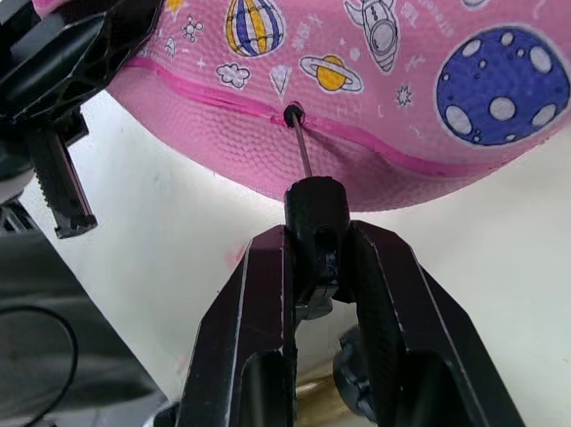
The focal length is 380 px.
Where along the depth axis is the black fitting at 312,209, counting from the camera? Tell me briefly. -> Approximately 9.8 cm.
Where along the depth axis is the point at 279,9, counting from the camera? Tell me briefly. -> Approximately 10.1 cm.
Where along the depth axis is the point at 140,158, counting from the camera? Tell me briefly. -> Approximately 31.0 cm.
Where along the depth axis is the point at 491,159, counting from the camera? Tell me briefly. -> Approximately 8.1 cm.
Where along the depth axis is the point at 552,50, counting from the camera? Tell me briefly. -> Approximately 6.3 cm.
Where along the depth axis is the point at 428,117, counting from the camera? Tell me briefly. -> Approximately 8.2 cm.
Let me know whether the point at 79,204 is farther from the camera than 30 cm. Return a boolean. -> false
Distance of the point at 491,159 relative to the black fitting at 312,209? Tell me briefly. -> About 4.2 cm apart.
